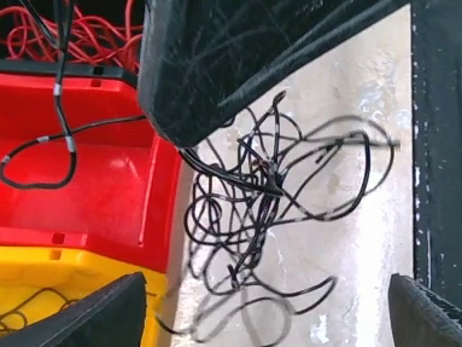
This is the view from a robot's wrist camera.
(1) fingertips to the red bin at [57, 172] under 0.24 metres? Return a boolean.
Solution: false
